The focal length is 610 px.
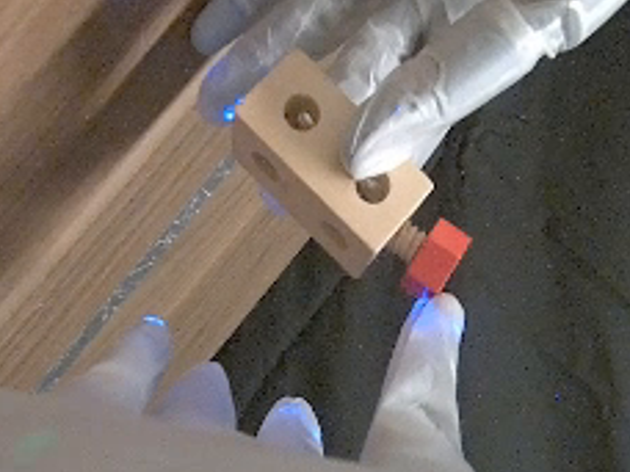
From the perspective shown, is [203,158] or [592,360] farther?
[592,360]

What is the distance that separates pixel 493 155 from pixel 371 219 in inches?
19.75

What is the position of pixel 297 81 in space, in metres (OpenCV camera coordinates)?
(-0.005, -0.046, 0.213)

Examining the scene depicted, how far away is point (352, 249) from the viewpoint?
0.209m

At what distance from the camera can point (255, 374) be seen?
607mm

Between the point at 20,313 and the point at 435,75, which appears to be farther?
the point at 20,313

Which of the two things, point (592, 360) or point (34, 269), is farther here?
point (592, 360)

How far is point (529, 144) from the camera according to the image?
672 millimetres

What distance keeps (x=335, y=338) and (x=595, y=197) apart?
0.308 m

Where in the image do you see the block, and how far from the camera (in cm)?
(330,164), 20.7 cm

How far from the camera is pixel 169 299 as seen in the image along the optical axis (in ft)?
1.434

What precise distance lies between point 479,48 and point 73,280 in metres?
0.226

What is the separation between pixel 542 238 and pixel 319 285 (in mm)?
239

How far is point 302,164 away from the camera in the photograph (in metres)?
0.206

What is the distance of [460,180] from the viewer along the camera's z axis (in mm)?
662

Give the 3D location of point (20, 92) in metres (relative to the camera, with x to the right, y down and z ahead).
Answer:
(-0.101, -0.044, 0.225)

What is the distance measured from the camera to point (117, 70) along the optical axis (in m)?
0.259

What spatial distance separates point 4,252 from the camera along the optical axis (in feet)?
0.863
